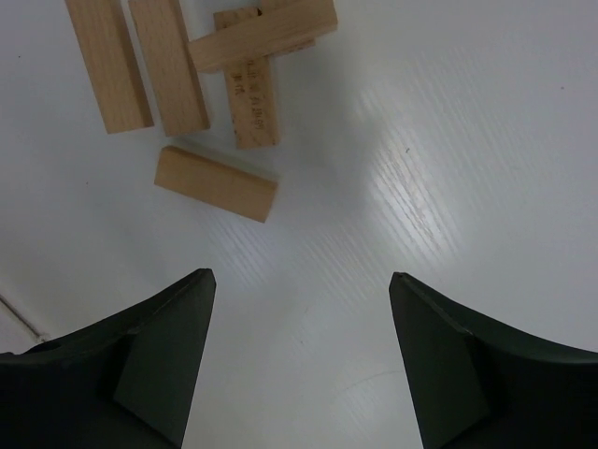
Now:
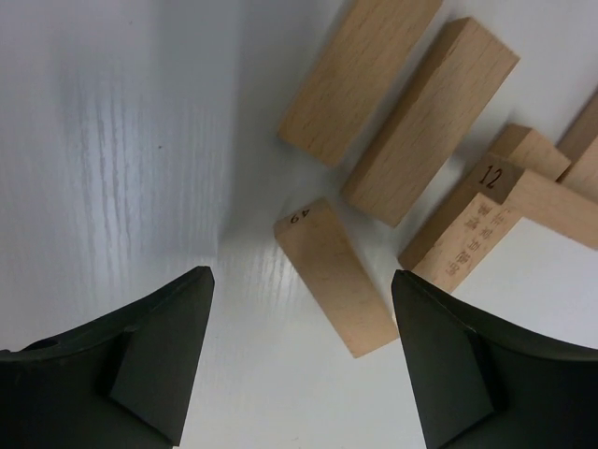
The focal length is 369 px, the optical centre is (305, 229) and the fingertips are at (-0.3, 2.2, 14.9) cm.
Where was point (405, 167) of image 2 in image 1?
[175, 95]
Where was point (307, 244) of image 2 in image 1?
[170, 174]
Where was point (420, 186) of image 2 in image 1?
[192, 97]
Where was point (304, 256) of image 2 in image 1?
[174, 182]
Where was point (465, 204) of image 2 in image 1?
[225, 84]
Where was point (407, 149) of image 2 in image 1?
[166, 85]
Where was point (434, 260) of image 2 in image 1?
[241, 128]
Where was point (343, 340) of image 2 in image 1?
[241, 214]
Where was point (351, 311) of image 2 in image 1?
[229, 193]
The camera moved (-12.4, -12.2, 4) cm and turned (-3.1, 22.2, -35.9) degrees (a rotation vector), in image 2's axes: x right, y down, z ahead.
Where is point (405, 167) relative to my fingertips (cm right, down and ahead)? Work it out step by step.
Same point in image 1: (175, 95)
Lens distortion: small
With the camera's turn undone = (175, 95) rotated by (3.1, -22.2, 35.9) degrees = (131, -67)
Parallax in x = 131 − 405 = -274 px
Pixels from centre = 131 − 305 = -174 px
Depth = (focal length × move right − pixels from centre × move ahead) / parallax = (369 × (-12.4) − (-174) × 4) / (-274) = (-4575.6 − (-696)) / (-274) = -3879.6 / (-274) = 14.2 cm
Right of the camera = (x − centre x) × depth / focal length = (405 − 305) × 14.2 / 369 = 3.8 cm
Down from the camera = (y − centre y) × depth / focal length = (167 − 229) × 14.2 / 369 = -2.4 cm
From the fingertips = (right, down, depth) − fingertips = (3.8, -2.4, 14.2) − (-0.3, 2.2, 14.9) = (4.1, -4.6, -0.7) cm
If I closed now, would that point be between the fingertips? no
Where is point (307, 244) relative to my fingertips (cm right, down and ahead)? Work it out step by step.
Same point in image 1: (170, 174)
Lens distortion: small
With the camera's turn undone = (170, 174) rotated by (3.1, -22.2, 35.9) degrees = (65, 3)
Parallax in x = 65 − 307 = -242 px
Pixels from centre = 65 − 305 = -240 px
Depth = (focal length × move right − pixels from centre × move ahead) / parallax = (369 × (-12.4) − (-240) × 4) / (-242) = (-4575.6 − (-960)) / (-242) = -3615.6 / (-242) = 14.9 cm
Right of the camera = (x − centre x) × depth / focal length = (307 − 305) × 14.9 / 369 = 0.1 cm
Down from the camera = (y − centre y) × depth / focal length = (244 − 229) × 14.9 / 369 = 0.6 cm
From the fingertips = (right, down, depth) − fingertips = (0.1, 0.6, 14.9) − (-0.3, 2.2, 14.9) = (0.4, -1.6, 0.0) cm
If I closed now, would that point be between the fingertips? maybe
